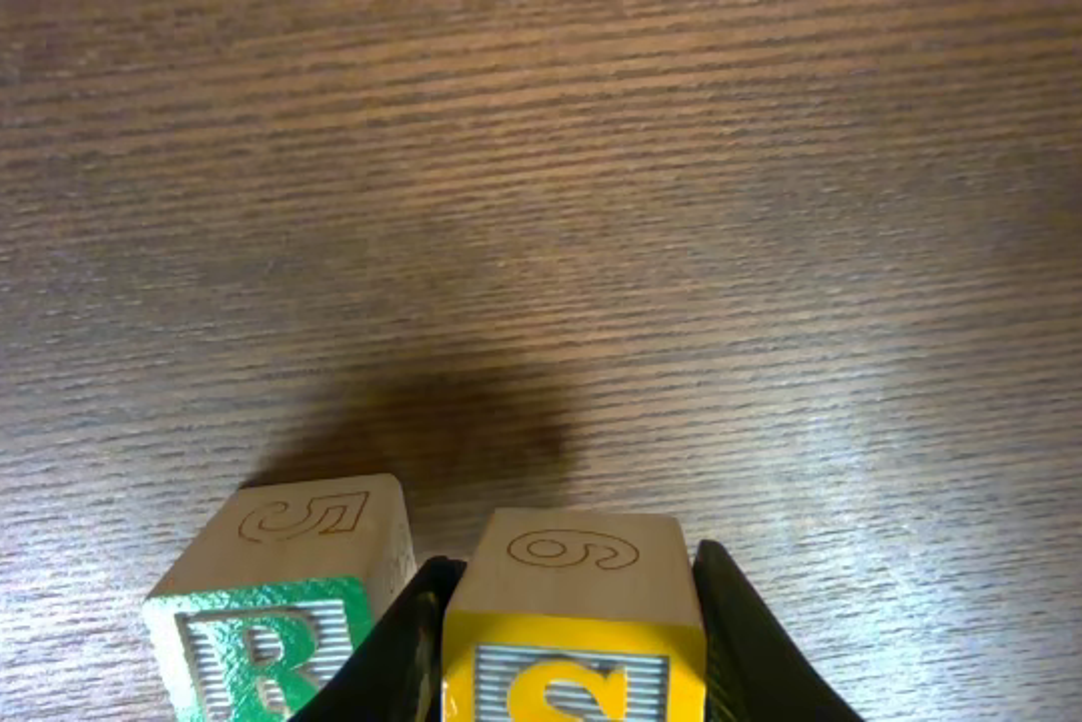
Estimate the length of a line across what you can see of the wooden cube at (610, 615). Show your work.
True size ≈ 2.9 cm
Edge pixels: (447, 615), (700, 615)
Size in the image = 700 − 447 = 253 px
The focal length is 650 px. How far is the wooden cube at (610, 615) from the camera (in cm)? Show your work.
Depth = focal length × true size / size in the image = 650 × 2.9 / 253 = 7.5 cm
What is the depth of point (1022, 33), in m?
0.106
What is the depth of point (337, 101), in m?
0.102
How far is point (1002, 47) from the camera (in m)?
0.106
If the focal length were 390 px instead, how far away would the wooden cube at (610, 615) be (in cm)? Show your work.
Depth = focal length × true size / size in the image = 390 × 2.9 / 253 = 4.5 cm
